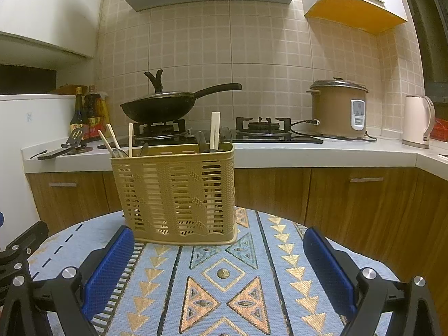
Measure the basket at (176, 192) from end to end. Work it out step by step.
True size: about 16.1 cm
Edge pixels: (172, 145), (175, 244)
Size in the image = sqrt((175 - 172)^2 + (244 - 145)^2) = 99 px
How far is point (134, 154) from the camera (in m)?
0.351
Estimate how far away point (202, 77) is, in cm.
101.2
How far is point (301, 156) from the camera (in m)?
0.507
